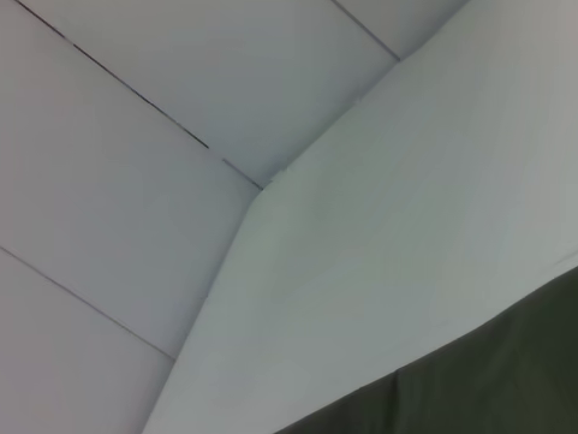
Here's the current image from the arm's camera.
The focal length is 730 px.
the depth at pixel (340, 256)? 30.1 in.
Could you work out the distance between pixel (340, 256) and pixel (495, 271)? 11.3 in.
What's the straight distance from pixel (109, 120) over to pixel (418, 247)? 30.9 in.
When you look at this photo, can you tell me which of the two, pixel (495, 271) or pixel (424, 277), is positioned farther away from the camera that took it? Pixel (424, 277).
